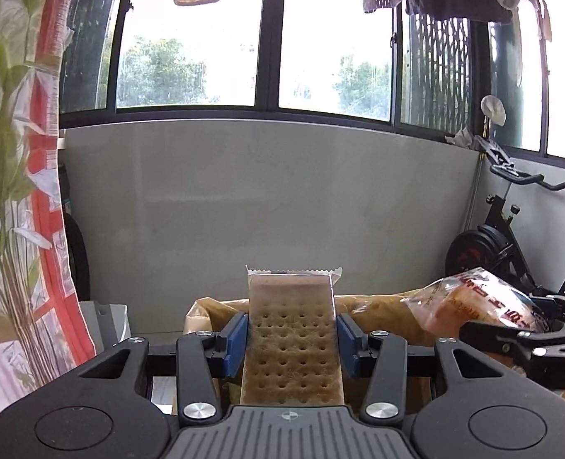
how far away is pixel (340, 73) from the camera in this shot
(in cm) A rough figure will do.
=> I'd estimate 147 cm.
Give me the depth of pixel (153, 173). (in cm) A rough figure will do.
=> Looks like 120 cm.
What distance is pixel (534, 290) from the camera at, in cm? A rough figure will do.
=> That's 95 cm.
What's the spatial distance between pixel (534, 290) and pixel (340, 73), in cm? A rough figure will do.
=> Just about 140 cm.
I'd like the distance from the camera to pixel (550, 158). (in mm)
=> The depth is 1274 mm.
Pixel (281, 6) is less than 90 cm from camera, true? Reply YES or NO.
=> NO
